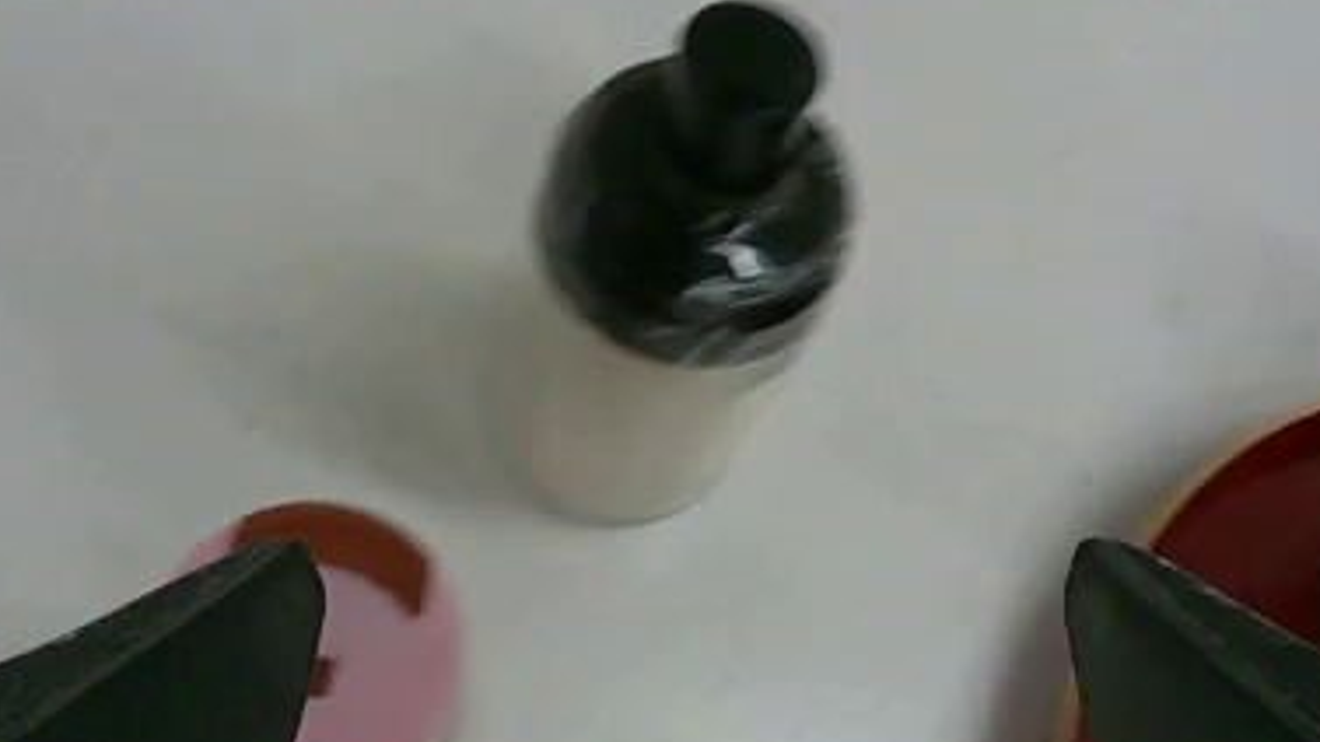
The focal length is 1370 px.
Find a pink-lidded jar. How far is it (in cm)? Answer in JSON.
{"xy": [351, 666], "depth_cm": 20.9}
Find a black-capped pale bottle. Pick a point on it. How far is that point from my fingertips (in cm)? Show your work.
Where the fingertips would meet: pixel (686, 574), depth ~ 14.9 cm
Black-capped pale bottle: pixel (688, 264), depth ~ 24.1 cm
Ahead = object depth - fingertip depth = 24.1 - 14.9 = 9.2 cm
Right of the fingertips ~ -0.3 cm
Down from the fingertips ~ -4.4 cm
Distance = sqrt(ahead**2 + right**2 + down**2) = sqrt(9.2**2 + (-0.3)**2 + (-4.4)**2) = 10.2 cm
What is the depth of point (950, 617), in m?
0.349
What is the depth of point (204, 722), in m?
0.122
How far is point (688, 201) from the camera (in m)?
0.238
